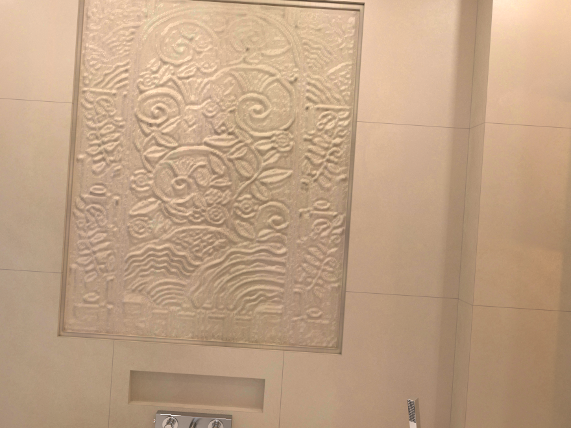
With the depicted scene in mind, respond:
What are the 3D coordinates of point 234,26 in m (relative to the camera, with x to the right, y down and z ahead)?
(-0.19, -0.71, 2.18)

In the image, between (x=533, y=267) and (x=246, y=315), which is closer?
(x=533, y=267)

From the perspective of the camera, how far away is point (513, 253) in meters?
2.03

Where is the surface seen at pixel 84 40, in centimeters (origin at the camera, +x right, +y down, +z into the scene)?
(-76, -66, 216)

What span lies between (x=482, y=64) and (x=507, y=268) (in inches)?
28.8

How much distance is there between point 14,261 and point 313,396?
4.04 feet

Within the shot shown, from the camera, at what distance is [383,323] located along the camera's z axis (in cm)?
217

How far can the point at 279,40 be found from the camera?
218 centimetres

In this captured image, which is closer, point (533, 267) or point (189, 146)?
point (533, 267)

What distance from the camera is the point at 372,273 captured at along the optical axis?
2171mm

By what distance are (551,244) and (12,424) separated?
2072mm

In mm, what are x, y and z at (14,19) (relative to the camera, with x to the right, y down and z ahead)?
(-1015, -728, 2125)

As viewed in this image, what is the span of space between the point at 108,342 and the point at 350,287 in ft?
3.05

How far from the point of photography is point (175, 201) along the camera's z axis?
2.18 metres

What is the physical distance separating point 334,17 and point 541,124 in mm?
842

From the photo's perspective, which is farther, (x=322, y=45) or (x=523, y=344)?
(x=322, y=45)

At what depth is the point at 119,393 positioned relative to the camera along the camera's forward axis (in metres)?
2.14

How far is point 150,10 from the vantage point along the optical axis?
7.11 feet

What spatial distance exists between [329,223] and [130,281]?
79 cm

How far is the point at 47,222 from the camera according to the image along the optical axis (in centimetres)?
213

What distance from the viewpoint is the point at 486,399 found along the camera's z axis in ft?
6.67
